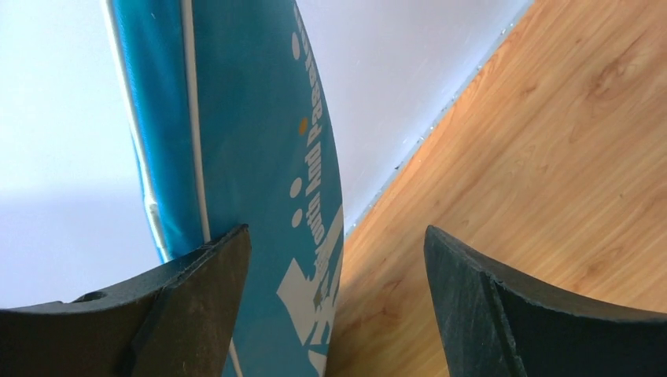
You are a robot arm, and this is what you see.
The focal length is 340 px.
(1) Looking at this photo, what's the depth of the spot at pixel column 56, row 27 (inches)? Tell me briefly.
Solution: Around 13.5 in.
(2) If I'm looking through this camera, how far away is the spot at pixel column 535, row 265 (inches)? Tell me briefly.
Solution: Close to 10.8 in.
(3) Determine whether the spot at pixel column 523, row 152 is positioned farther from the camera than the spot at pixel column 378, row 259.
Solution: no
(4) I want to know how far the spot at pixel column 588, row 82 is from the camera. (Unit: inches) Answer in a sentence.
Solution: The camera is 11.4 in from the spot at pixel column 588, row 82.
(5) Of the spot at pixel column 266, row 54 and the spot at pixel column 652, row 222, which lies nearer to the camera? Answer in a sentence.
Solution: The spot at pixel column 266, row 54 is the nearer one.
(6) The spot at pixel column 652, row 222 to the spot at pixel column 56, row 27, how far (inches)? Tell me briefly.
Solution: 21.4 in
